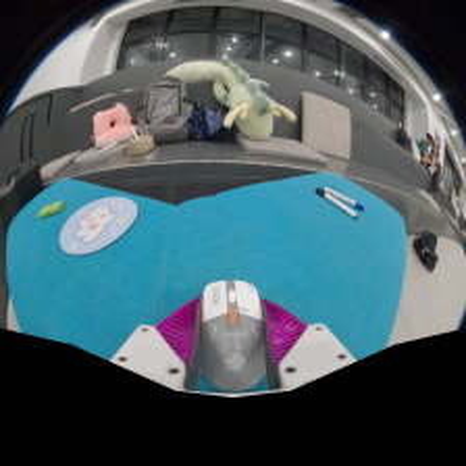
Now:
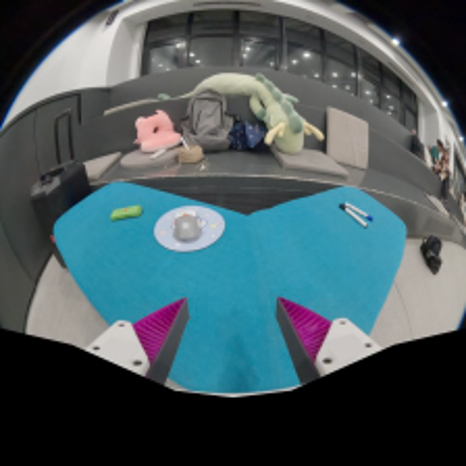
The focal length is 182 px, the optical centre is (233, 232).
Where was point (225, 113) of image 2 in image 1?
[184, 99]
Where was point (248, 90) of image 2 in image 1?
[211, 75]
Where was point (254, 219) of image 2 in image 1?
[184, 209]
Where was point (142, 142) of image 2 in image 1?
[97, 137]
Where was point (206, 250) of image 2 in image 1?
[99, 253]
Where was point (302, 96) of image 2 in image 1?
[276, 84]
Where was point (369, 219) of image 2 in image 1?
[358, 208]
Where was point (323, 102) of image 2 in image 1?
[299, 89]
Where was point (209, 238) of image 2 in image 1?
[108, 236]
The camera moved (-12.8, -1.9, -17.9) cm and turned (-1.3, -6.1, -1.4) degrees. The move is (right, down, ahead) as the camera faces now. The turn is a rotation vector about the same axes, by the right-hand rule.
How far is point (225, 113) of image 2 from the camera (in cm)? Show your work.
Match in image 1: (184, 99)
Lens distortion: too large to triangulate
Depth ≈ 100.1 cm
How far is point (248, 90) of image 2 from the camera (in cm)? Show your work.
Match in image 1: (211, 75)
Lens distortion: too large to triangulate
Depth ≈ 96.0 cm
